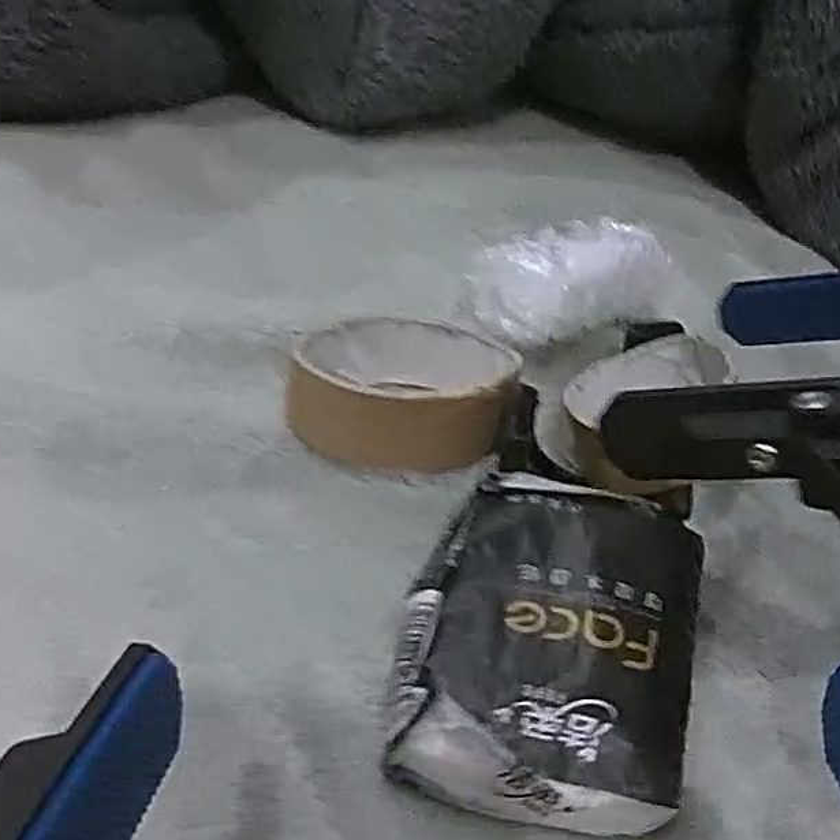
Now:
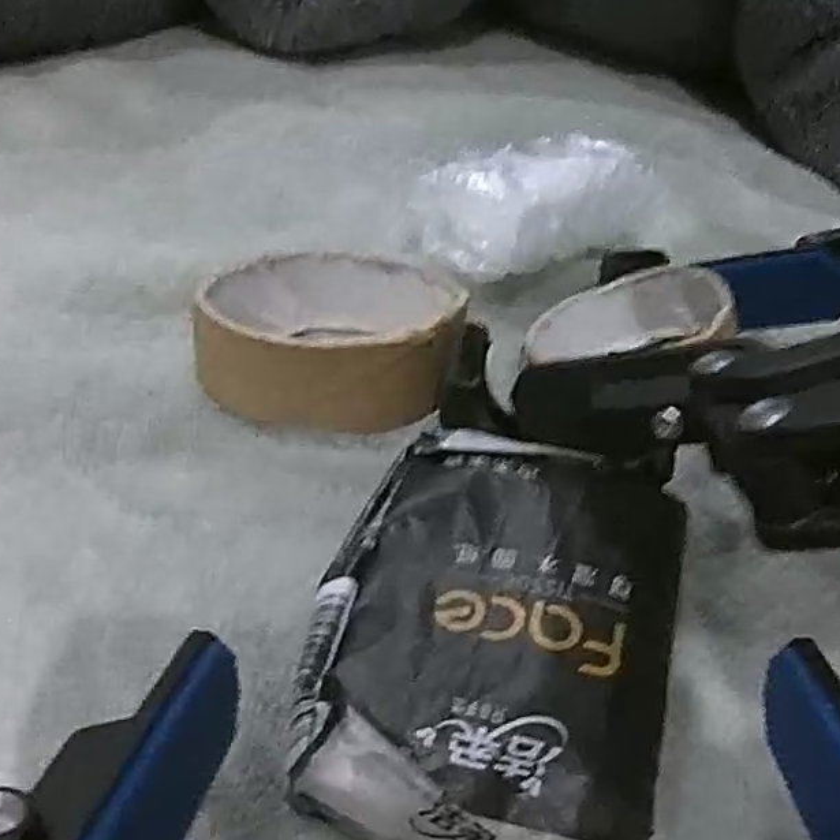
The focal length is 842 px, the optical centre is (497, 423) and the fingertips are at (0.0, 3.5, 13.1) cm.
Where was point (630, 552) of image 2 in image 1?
[659, 574]
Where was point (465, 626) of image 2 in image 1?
[531, 629]
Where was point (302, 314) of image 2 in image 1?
[376, 370]
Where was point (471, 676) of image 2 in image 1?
[537, 667]
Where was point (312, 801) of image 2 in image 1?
[404, 769]
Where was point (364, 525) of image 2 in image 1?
[445, 547]
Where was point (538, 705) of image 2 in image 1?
[591, 690]
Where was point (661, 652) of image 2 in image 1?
[686, 652]
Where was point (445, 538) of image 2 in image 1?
[512, 560]
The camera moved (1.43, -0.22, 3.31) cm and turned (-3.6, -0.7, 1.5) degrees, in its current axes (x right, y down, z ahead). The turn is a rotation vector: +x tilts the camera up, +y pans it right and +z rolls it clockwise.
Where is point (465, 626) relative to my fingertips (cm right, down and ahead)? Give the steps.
Same point in image 1: (531, 629)
Lens distortion: small
Without the rotation = (531, 629) rotated by (3.6, 0.7, -1.5) degrees = (545, 573)
Parallax in x = 545 - 465 = 80 px
Pixels from centre = 545 - 497 = 48 px
Depth = (focal length × move right - pixels from centre × move ahead) / parallax = (842 × 1.43 - 48 × 3.31) / 80 = (1204.06 - 158.88) / 80 = 1045.18 / 80 = 13.1 cm
Right of the camera = (x - centre x) × depth / focal length = (465 - 497) × 13.1 / 842 = -0.5 cm
Down from the camera = (y - centre y) × depth / focal length = (626 - 423) × 13.1 / 842 = 3.2 cm
Offset = (right, down, depth) - fingertips = (-0.5, 3.2, 13.1) - (0.0, 3.5, 13.1) = (-0.5, -0.3, 0.0) cm
If I closed now, would that point be between the fingertips? yes
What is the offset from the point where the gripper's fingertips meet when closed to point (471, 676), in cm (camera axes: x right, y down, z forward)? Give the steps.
Same point in image 1: (537, 667)
Lens distortion: small
Without the rotation = (537, 667) rotated by (3.6, 0.7, -1.5) degrees = (552, 610)
Parallax in x = 552 - 471 = 81 px
Pixels from centre = 552 - 497 = 55 px
Depth = (focal length × move right - pixels from centre × move ahead) / parallax = (842 × 1.43 - 55 × 3.31) / 81 = (1204.06 - 182.05) / 81 = 1022.01 / 81 = 12.6 cm
Right of the camera = (x - centre x) × depth / focal length = (471 - 497) × 12.6 / 842 = -0.4 cm
Down from the camera = (y - centre y) × depth / focal length = (676 - 423) × 12.6 / 842 = 3.8 cm
Offset = (right, down, depth) - fingertips = (-0.4, 3.8, 12.6) - (0.0, 3.5, 13.1) = (-0.4, 0.3, -0.5) cm
If I closed now, would that point be between the fingertips? yes
